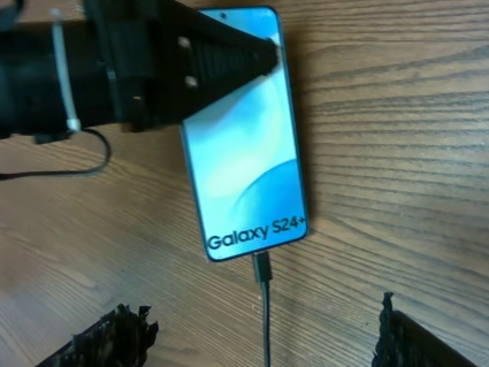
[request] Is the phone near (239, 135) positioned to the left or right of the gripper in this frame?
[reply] Left
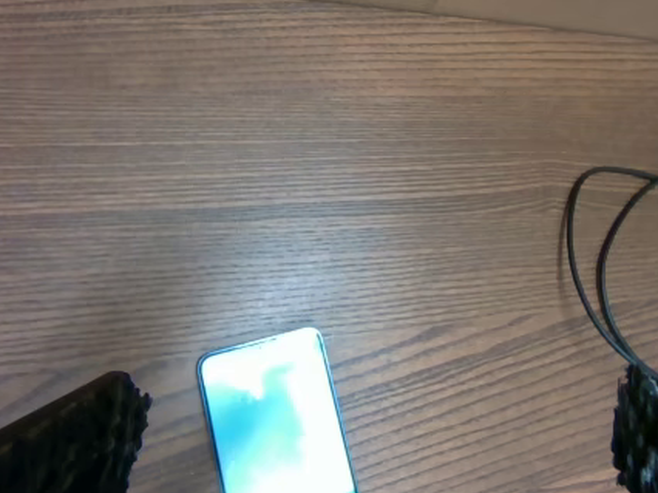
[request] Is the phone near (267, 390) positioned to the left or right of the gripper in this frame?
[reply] Left
